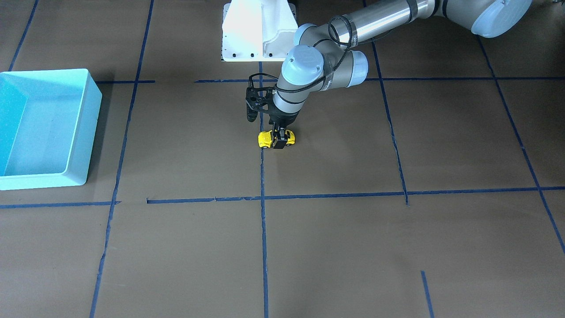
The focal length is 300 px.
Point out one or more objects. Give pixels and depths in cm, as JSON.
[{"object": "turquoise plastic bin", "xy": [50, 119], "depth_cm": 89.6}]
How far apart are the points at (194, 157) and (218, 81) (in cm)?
27.2
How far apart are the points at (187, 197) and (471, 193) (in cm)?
79.7
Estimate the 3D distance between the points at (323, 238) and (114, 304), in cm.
52.6
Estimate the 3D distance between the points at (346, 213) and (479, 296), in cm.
37.8
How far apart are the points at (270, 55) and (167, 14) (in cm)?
41.5
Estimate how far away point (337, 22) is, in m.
0.736
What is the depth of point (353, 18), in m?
0.737
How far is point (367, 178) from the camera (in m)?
0.873
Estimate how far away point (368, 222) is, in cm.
81.6
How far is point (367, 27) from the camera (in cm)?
74.4
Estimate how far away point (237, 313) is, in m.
0.719
